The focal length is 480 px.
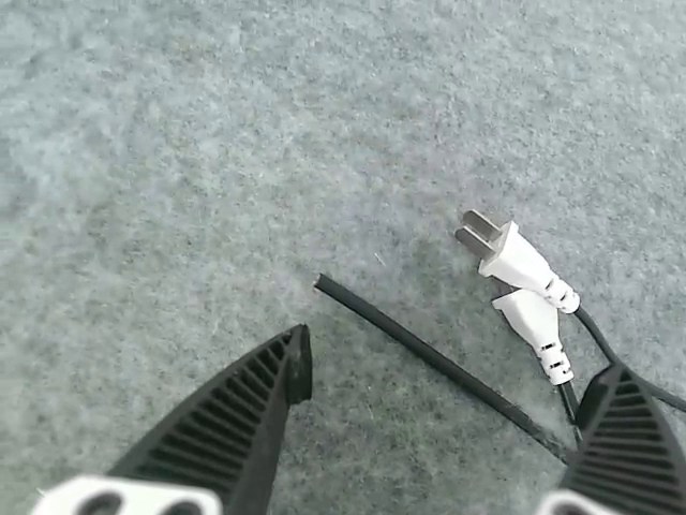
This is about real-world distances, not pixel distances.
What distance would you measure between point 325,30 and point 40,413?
16.7 centimetres

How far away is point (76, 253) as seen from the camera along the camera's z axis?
5.67 inches

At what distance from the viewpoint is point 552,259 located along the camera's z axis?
0.195 meters

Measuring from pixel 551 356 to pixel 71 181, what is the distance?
170 millimetres

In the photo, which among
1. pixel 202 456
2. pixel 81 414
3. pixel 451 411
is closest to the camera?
pixel 202 456

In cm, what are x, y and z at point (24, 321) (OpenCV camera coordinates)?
(-9.2, 1.8, 13.5)

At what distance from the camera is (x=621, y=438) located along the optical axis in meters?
0.090

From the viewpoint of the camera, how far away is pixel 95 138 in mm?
157

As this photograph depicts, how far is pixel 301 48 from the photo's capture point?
19.2 cm

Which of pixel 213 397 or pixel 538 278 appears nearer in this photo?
pixel 213 397

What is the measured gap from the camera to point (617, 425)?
9.3cm

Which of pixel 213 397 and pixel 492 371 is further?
pixel 492 371

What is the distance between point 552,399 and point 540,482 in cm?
2.8

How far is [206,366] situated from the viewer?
0.144m

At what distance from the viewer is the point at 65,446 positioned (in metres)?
0.128

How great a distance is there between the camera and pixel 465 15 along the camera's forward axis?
0.223m

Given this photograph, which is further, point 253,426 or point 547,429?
point 547,429

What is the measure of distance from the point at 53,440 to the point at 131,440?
1.9 centimetres

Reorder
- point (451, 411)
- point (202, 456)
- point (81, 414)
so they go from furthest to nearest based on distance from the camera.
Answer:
point (451, 411)
point (81, 414)
point (202, 456)

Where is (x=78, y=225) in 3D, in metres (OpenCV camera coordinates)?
(-0.083, -0.010, 0.147)

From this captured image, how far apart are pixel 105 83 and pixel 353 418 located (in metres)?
0.138

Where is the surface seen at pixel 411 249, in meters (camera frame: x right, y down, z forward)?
(0.021, -0.003, 0.177)

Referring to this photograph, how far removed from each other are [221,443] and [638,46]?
0.283 metres
